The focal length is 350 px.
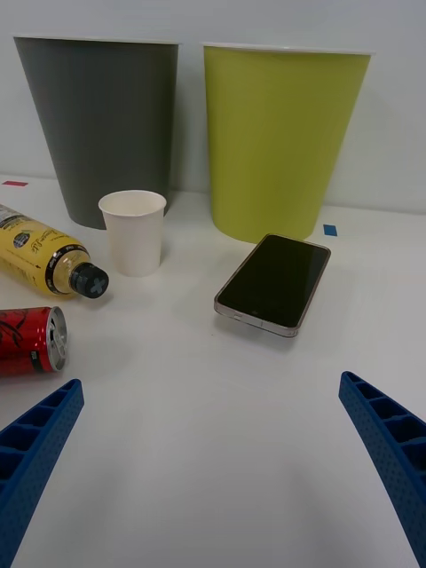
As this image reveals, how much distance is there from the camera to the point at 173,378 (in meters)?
0.29

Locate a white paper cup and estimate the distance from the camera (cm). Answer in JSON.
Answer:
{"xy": [134, 231], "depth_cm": 36.3}

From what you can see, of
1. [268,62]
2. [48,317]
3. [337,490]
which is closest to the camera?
[337,490]

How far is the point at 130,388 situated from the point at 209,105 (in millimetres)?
345

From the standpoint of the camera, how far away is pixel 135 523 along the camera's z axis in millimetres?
200

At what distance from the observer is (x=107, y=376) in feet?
0.94

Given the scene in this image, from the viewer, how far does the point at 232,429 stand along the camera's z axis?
25.2cm

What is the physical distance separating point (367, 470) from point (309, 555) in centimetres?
6.9

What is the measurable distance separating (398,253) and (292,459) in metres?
0.36

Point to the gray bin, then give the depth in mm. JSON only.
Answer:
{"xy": [106, 124], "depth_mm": 414}

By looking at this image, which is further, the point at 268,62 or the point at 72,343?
the point at 268,62

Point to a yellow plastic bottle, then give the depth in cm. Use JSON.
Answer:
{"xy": [43, 259], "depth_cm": 33.3}

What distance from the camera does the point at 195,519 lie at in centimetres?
20.3

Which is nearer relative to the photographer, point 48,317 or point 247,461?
point 247,461

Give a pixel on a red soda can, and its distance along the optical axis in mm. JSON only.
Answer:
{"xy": [28, 340], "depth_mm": 253}

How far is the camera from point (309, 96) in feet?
1.19

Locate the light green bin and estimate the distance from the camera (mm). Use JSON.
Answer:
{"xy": [280, 138], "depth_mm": 395}

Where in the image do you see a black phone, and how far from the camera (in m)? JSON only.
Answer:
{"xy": [272, 283], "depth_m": 0.341}

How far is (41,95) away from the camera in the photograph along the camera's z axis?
0.41 metres

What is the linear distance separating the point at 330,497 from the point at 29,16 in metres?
0.70

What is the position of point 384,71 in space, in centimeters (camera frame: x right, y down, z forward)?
(24.6, -30.4, 49.1)

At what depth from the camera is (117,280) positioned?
401 millimetres

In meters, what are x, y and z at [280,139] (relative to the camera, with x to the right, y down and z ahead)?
(0.078, -0.166, 0.396)
